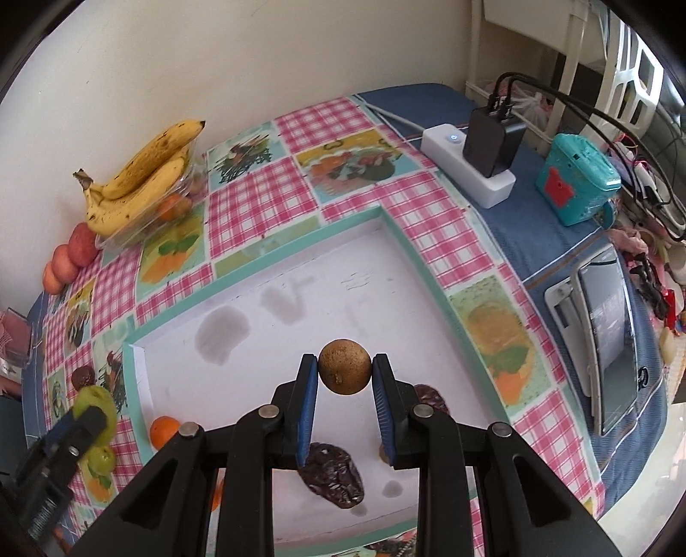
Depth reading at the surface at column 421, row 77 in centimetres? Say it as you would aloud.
thirty-five centimetres
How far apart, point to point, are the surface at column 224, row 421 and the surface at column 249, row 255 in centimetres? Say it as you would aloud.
sixteen centimetres
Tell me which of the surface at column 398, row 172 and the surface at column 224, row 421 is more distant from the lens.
the surface at column 398, row 172
